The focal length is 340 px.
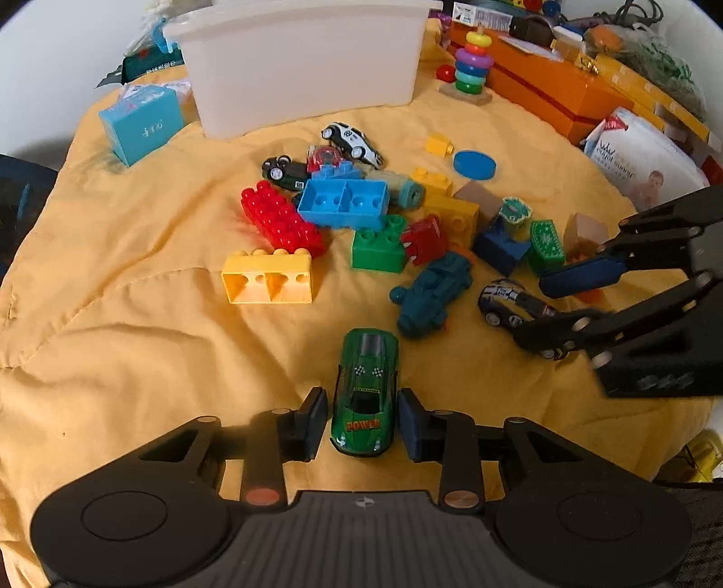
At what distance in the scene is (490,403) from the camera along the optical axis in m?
0.160

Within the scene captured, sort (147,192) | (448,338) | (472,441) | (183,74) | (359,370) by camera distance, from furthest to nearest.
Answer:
(183,74) > (147,192) > (448,338) > (359,370) > (472,441)

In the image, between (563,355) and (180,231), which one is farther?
(180,231)

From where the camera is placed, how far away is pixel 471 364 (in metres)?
0.172

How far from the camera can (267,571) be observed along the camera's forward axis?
0.040 m

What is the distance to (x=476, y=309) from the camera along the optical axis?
191mm

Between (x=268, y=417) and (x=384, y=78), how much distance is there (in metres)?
0.352

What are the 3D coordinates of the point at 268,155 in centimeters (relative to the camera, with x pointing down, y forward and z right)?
(-13.9, 24.9, -7.7)

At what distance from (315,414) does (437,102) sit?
0.392m

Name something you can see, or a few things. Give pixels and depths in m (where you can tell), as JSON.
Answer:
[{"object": "teal toy vehicle", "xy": [432, 294], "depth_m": 0.178}, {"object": "yellow cloth", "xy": [136, 353], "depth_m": 0.156}, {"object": "green toy car", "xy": [365, 394], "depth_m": 0.143}, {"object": "white plastic bin", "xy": [303, 64], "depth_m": 0.244}, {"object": "ring stacker", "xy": [472, 64]}, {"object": "blue disc", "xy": [475, 164], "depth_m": 0.261}]

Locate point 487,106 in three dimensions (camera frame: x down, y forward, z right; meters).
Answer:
(-0.279, 0.349, 0.164)

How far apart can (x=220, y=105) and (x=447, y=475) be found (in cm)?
33.2

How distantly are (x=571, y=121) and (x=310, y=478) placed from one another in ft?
1.469

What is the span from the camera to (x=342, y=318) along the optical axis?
185 millimetres

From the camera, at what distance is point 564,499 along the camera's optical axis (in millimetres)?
53

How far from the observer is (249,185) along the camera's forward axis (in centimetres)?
23.4

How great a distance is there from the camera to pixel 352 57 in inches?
10.04

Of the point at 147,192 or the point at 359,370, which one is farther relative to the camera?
the point at 147,192
